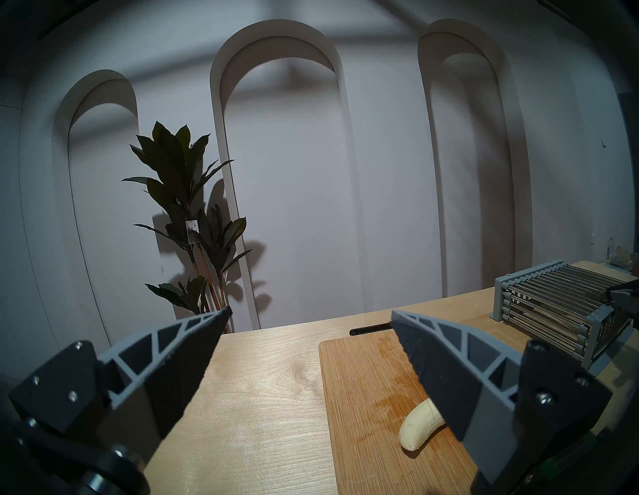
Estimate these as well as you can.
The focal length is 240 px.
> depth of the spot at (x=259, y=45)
1462 millimetres.
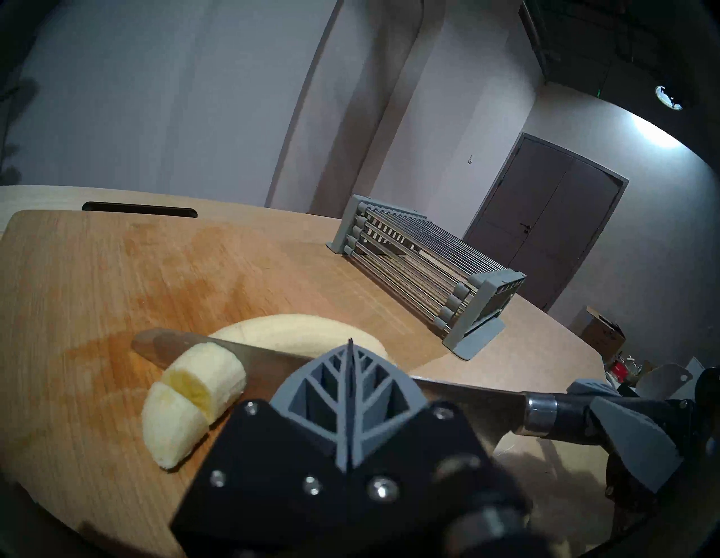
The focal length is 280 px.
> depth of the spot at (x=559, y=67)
3184 millimetres.
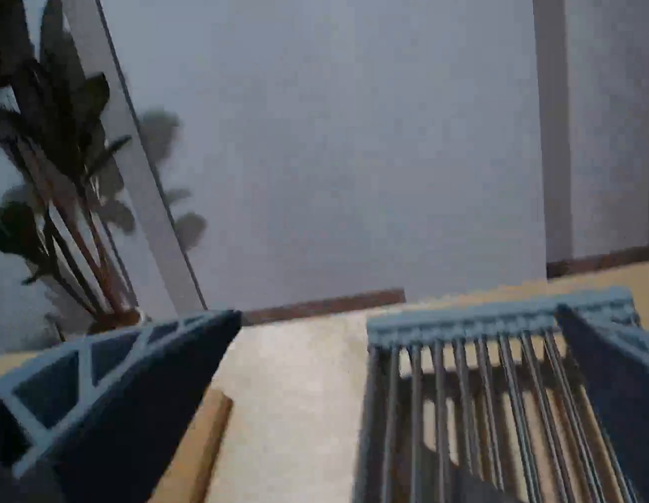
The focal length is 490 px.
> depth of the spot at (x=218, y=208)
1794 millimetres.
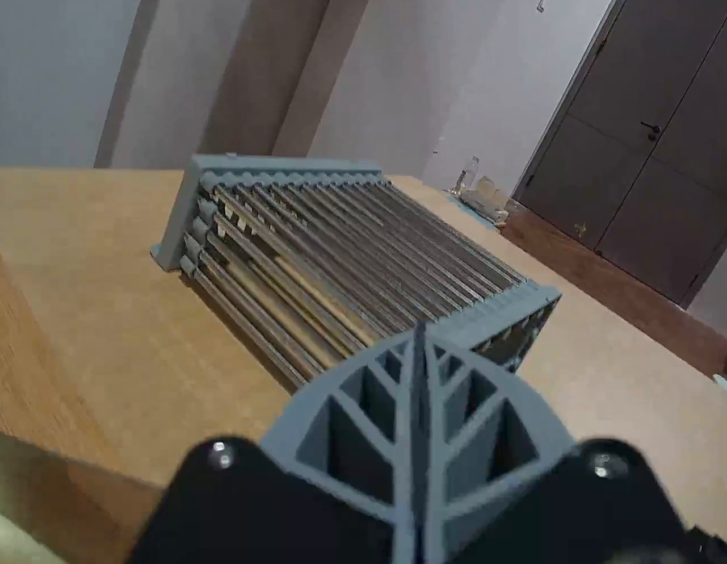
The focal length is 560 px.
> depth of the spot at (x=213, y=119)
1932 millimetres.
